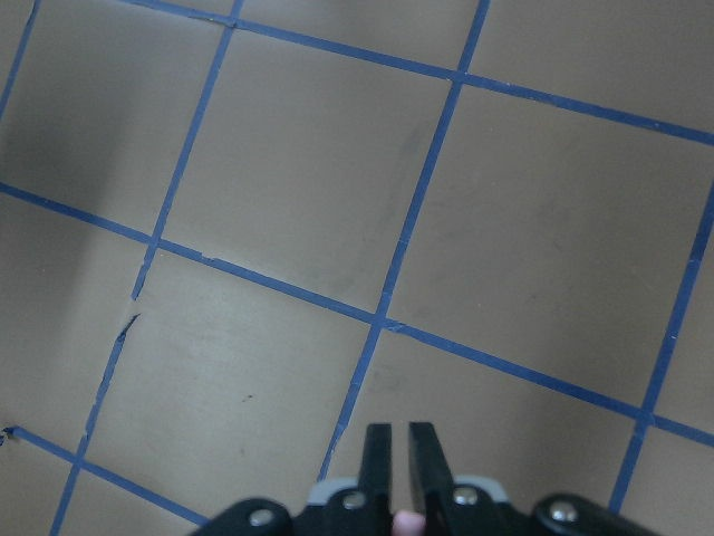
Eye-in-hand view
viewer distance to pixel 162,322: 52.6 centimetres
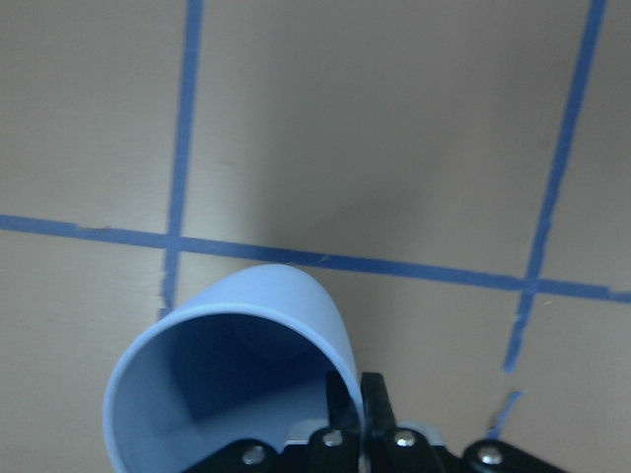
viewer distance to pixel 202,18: 27.9 centimetres
